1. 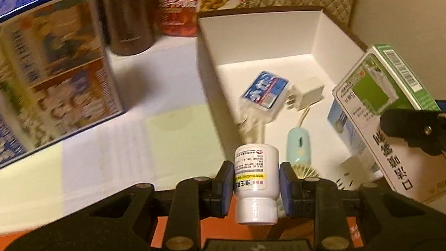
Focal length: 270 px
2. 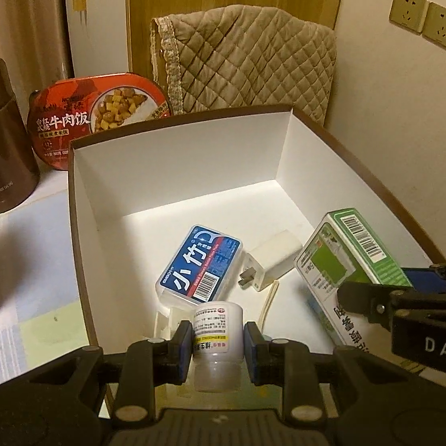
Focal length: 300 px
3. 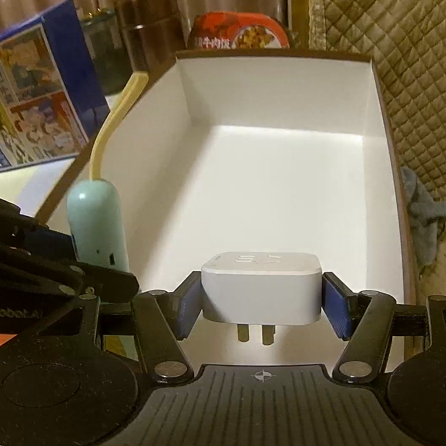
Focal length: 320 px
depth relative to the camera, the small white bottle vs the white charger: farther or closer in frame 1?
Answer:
closer
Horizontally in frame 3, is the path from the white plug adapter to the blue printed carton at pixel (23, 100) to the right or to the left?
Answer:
left
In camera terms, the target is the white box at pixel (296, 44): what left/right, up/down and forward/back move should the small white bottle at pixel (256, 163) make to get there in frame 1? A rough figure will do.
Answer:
right by 0.08m, then up by 0.15m, then forward by 0.38m
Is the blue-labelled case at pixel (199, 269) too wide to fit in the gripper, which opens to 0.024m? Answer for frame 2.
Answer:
yes
